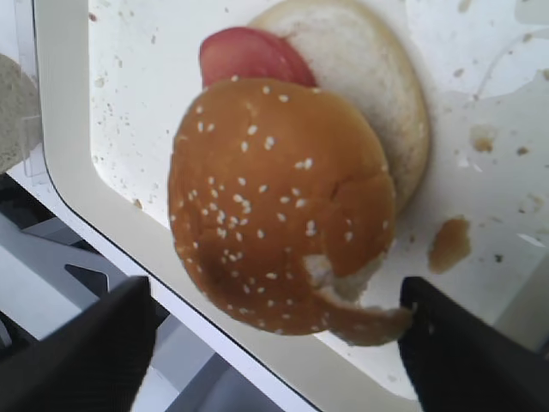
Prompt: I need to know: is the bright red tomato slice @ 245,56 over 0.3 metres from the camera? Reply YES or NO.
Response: NO

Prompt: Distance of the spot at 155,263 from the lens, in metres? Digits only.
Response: 0.227

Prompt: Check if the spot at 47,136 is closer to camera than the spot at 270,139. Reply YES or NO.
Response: NO

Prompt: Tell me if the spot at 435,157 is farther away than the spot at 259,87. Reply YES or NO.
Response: YES

